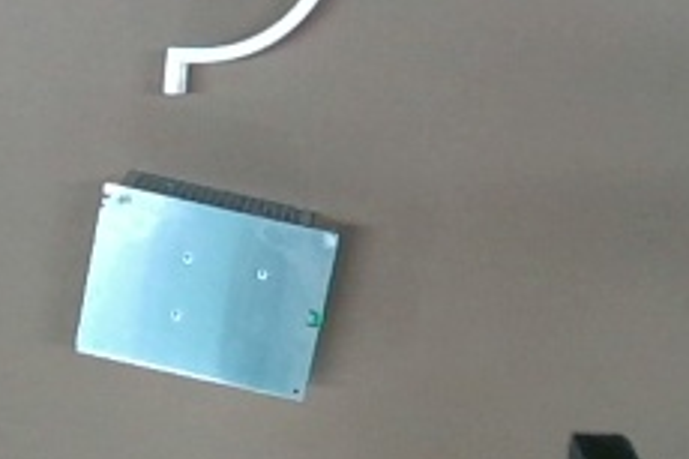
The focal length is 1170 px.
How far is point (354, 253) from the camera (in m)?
0.66
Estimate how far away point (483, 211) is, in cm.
65.6
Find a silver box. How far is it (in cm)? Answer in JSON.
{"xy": [211, 283], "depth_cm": 63.2}
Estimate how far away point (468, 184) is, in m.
0.65
